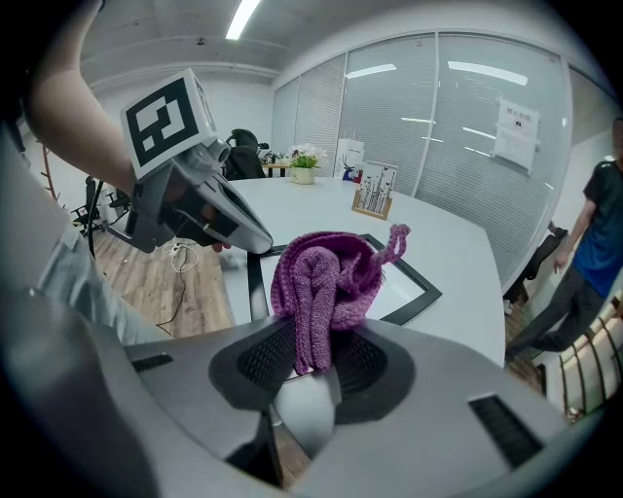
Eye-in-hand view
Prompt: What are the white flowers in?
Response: The white flowers are in a pot on the table.

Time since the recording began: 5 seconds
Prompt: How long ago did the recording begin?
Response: 5 seconds ago

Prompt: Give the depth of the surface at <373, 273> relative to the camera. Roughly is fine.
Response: Approx. 8 cm

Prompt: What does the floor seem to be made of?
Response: Wood or wood-look planks

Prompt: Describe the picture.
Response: A gripper holds a purple cloth above a black-framed white board on a white table in an office, with a second hand-held gripper at left and a person standing at right.

